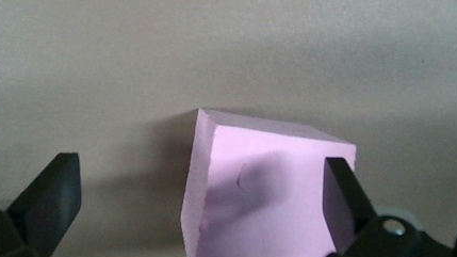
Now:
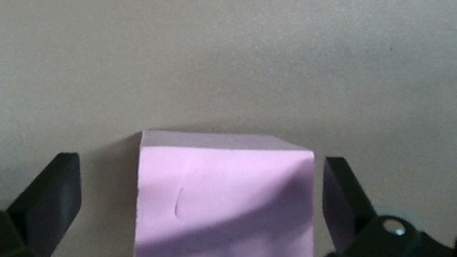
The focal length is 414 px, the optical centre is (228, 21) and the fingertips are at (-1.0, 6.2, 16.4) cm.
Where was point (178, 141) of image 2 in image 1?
[237, 122]
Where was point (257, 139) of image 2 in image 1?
[300, 128]
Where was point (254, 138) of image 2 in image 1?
[296, 126]
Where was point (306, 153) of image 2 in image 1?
[348, 145]
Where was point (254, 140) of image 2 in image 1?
[298, 128]
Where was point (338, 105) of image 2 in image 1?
[369, 105]
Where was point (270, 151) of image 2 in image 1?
[319, 141]
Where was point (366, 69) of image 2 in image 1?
[398, 77]
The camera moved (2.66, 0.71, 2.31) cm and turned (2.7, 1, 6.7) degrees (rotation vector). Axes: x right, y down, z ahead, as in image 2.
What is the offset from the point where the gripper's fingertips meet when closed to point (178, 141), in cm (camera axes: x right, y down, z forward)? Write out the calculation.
Same point in image 1: (237, 122)
Lens distortion: small
Corrected for the turn = (237, 122) rotated by (-2.7, -1, -6.7) degrees = (243, 141)
Disparity in x = 243 - 178 = 65 px
Pixels from centre = 243 - 228 = 15 px
Depth = (focal length × move right - pixels from centre × move ahead) / disparity = (414 × 2.66 - 15 × 2.31) / 65 = (1101.24 - 34.65) / 65 = 1066.59 / 65 = 16.4 cm
Right of the camera = (x - centre x) × depth / focal length = (178 - 228) × 16.4 / 414 = -2.0 cm
Down from the camera = (y - centre y) × depth / focal length = (141 - 21) × 16.4 / 414 = 4.8 cm
From the fingertips = (right, down, depth) - fingertips = (-2.0, 4.8, 16.4) - (-1.0, 6.2, 16.4) = (-1.0, -1.4, 0.0) cm
Is that point where the fingertips would close? maybe
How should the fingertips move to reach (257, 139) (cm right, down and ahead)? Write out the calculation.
Same point in image 1: (300, 128)
Lens distortion: small
Corrected for the turn = (300, 128) rotated by (-2.7, -1, -6.7) degrees = (307, 140)
Disparity in x = 307 - 257 = 50 px
Pixels from centre = 307 - 228 = 79 px
Depth = (focal length × move right - pixels from centre × move ahead) / disparity = (414 × 2.66 - 79 × 2.31) / 50 = (1101.24 - 182.49) / 50 = 918.75 / 50 = 18.4 cm
Right of the camera = (x - centre x) × depth / focal length = (257 - 228) × 18.4 / 414 = 1.3 cm
Down from the camera = (y - centre y) × depth / focal length = (139 - 21) × 18.4 / 414 = 5.2 cm
From the fingertips = (right, down, depth) - fingertips = (1.3, 5.2, 18.4) - (-1.0, 6.2, 16.4) = (2.3, -1.0, 2.0) cm
Is that point where the fingertips would close? no
